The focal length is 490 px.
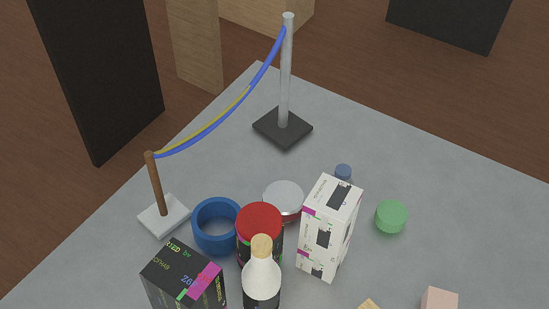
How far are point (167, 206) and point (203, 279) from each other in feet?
0.99

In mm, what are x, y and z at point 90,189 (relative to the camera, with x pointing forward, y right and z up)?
(2099, -795, -149)

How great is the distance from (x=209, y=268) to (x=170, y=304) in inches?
3.06

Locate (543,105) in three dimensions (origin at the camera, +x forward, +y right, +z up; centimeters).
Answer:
(251.4, 138.9, 25.5)

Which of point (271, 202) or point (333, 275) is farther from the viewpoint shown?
point (271, 202)

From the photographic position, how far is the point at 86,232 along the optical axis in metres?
0.93

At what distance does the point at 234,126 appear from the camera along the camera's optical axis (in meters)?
1.12

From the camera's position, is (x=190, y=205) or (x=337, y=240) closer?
(x=337, y=240)

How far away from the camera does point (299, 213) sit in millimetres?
947

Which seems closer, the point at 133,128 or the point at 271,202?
the point at 271,202

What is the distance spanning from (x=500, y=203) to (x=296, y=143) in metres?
0.44

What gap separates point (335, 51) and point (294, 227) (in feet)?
6.51

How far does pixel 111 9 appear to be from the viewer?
1836 millimetres

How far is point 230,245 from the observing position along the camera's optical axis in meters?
0.89

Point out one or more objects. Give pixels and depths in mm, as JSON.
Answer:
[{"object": "jar", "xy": [256, 224], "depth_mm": 799}, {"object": "box", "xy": [327, 226], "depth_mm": 748}, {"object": "bottle", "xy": [261, 276], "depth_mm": 692}]

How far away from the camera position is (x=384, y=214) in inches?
36.83

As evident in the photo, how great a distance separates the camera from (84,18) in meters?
1.74

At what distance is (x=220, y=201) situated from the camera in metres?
0.92
